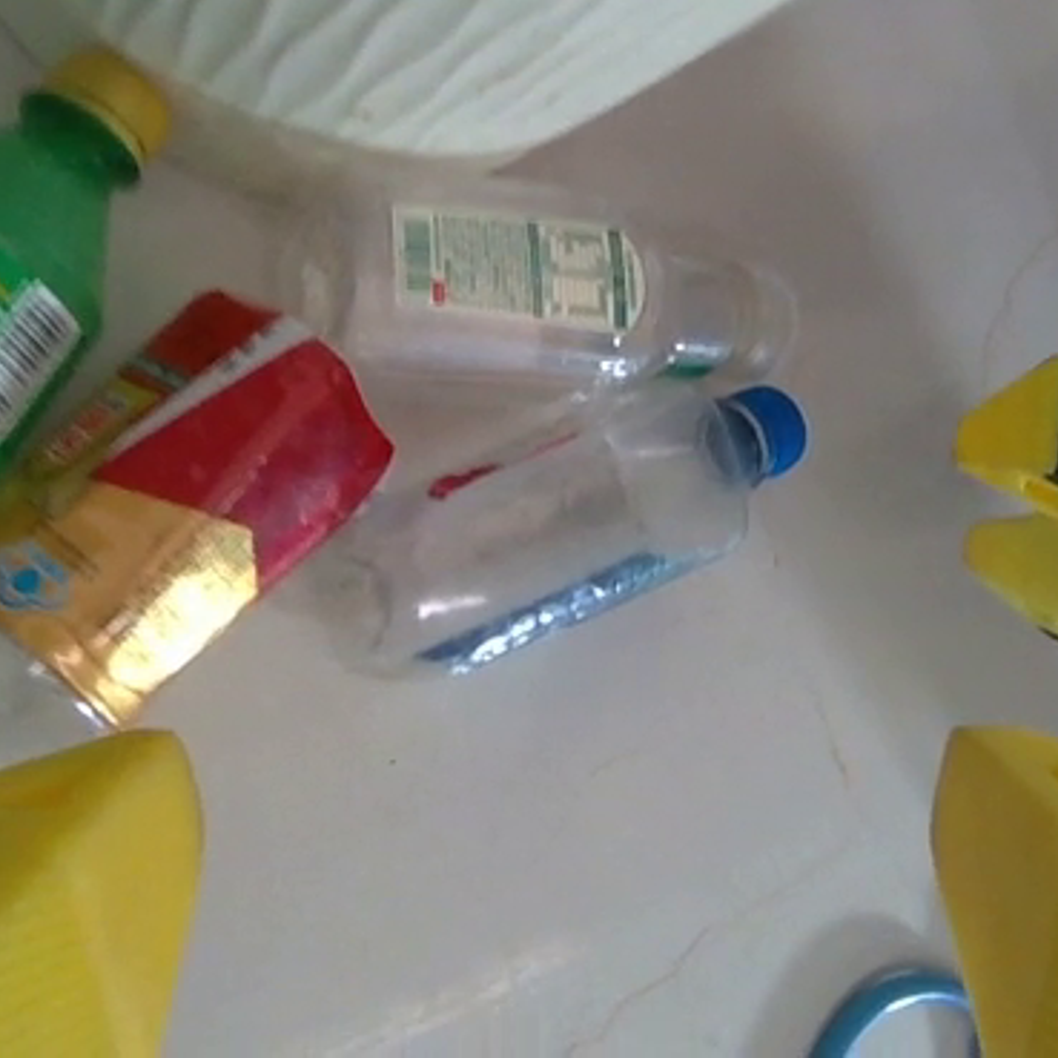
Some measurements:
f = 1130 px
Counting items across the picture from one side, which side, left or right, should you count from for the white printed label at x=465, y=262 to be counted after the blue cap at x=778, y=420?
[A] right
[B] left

[A] right

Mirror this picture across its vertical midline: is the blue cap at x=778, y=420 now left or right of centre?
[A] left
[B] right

[A] left

